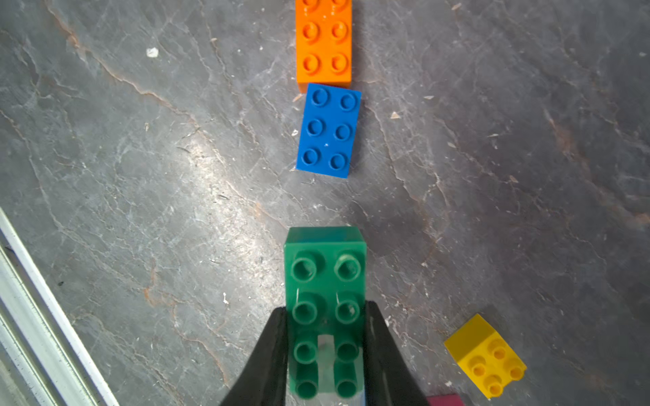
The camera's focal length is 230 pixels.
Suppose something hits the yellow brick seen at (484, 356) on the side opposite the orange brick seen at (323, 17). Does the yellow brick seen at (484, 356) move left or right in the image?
left
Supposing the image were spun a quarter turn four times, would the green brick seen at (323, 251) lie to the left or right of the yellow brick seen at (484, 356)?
left
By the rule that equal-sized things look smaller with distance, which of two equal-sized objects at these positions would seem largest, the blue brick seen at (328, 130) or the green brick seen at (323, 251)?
the green brick
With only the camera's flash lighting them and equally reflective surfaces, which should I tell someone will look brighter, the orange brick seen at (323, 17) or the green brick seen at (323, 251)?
the green brick
